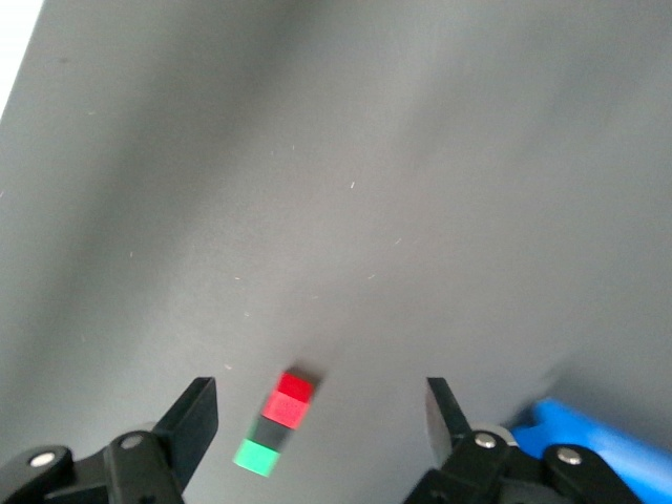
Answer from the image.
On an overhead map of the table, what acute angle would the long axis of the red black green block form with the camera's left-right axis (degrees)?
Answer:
~62°
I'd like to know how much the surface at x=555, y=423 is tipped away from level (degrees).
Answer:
~76°
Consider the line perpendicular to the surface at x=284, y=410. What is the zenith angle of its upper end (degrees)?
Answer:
~2°
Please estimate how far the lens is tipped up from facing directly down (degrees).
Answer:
~15°
